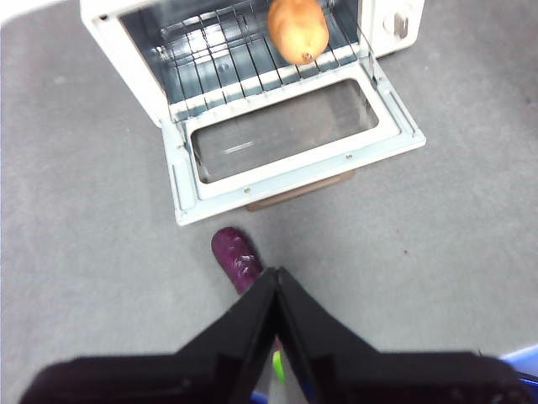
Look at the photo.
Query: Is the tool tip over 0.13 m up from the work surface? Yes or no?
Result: Yes.
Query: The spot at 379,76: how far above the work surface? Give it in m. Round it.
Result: 0.04
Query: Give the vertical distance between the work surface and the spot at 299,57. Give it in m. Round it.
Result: 0.07
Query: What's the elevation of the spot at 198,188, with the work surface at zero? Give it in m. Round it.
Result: 0.05
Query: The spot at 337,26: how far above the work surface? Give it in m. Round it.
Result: 0.03
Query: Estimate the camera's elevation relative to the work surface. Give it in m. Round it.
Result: 0.42
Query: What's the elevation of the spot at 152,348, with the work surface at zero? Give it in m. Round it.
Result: 0.00
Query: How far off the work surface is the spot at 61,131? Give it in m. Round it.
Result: 0.00
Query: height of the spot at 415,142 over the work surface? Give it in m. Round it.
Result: 0.05
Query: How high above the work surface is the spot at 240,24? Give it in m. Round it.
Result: 0.04
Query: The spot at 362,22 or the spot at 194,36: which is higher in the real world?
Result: spot at 362,22
